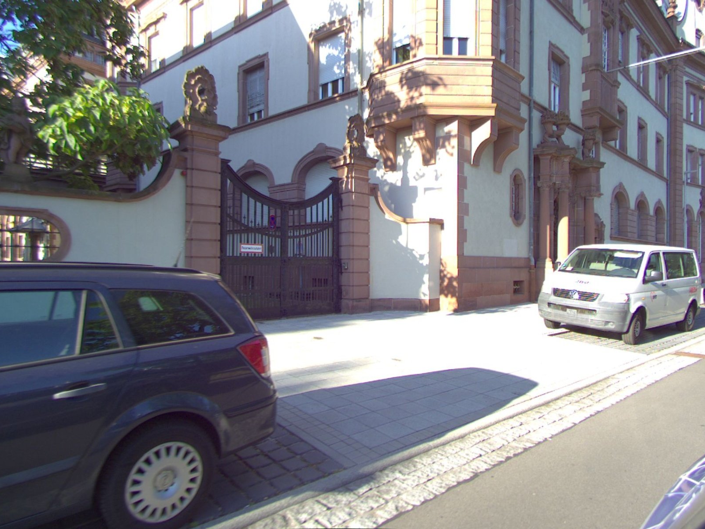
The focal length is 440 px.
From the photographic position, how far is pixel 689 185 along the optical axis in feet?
98.6

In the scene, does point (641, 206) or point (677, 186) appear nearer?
point (641, 206)

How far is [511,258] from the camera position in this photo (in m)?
14.1

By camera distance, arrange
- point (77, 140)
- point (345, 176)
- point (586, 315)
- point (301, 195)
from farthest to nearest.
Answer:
point (301, 195) → point (345, 176) → point (586, 315) → point (77, 140)

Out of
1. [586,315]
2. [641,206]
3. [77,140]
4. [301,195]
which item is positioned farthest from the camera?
[641,206]

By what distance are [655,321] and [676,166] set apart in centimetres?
2579

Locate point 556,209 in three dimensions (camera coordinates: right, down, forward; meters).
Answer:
(8.02, -2.08, 17.37)

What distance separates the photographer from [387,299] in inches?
482

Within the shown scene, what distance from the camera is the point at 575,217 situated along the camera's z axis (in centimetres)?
1775

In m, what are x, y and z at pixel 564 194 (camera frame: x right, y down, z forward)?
(7.49, -2.37, 15.62)

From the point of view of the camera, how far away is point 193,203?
28.5 feet

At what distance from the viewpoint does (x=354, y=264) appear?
37.7 feet

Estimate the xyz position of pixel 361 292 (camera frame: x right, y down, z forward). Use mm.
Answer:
(239, 723, 11635)

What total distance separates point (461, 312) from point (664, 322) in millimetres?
4445

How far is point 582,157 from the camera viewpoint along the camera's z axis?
60.7ft

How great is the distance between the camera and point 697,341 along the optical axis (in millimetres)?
9279

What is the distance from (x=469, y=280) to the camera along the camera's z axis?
12.4 metres

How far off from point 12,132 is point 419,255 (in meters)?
9.20

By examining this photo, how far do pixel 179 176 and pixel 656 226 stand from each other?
28.2 meters

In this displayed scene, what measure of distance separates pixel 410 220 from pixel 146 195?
267 inches

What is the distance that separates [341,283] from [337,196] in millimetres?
2215

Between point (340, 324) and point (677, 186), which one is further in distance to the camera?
point (677, 186)
